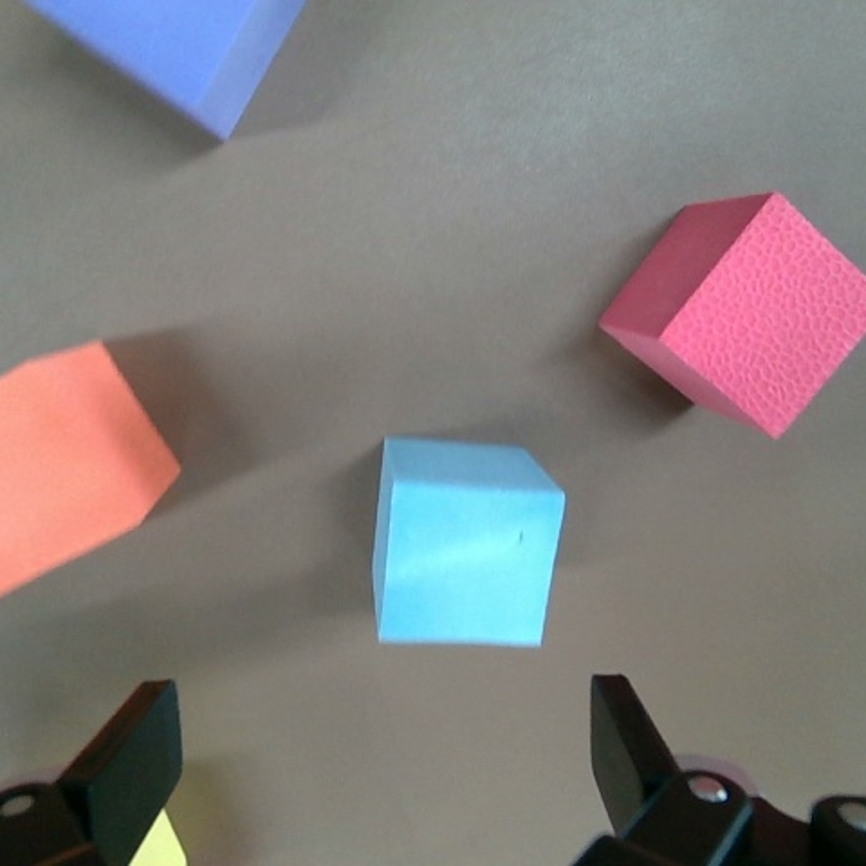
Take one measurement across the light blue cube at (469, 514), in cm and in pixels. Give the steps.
Actual size ≈ 7.9 cm
Edge pixels: (460, 641), (475, 443)
Size in pixels = √((475 - 460)² + (641 - 443)²) = 199 px
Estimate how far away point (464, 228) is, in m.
0.27
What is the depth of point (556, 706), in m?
0.34
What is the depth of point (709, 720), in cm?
34.6
